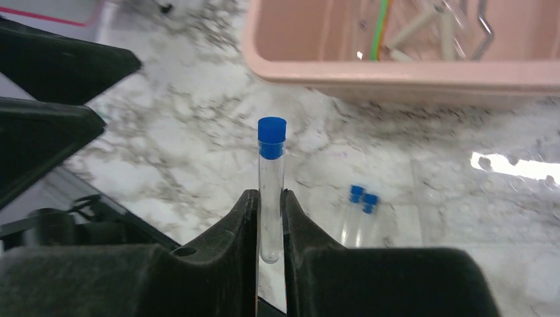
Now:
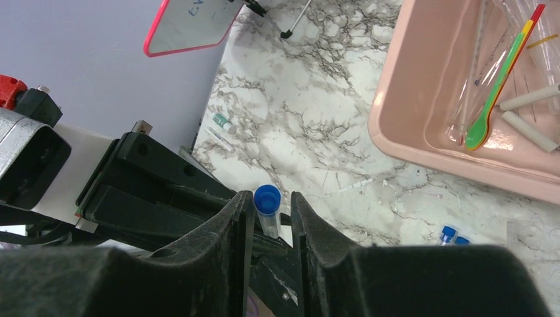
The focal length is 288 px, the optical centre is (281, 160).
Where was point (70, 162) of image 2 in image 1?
out of view
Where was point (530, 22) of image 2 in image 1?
out of view
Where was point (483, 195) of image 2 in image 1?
[385, 143]
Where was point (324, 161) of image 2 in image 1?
[219, 141]
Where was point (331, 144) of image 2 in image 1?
[225, 121]
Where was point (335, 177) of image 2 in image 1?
[232, 158]
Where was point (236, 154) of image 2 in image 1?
[118, 154]
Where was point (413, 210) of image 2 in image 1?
[319, 176]
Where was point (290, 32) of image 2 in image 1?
[170, 5]
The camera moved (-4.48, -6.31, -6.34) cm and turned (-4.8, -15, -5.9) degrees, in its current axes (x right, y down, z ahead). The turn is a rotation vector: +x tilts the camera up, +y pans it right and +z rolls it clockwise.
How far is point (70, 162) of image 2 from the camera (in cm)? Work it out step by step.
Match in image 1: out of view, so can't triangulate
Depth by eye ~ 17.3 cm
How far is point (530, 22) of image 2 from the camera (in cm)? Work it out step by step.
Match in image 1: out of view, so can't triangulate
Depth by eye ~ 25.6 cm
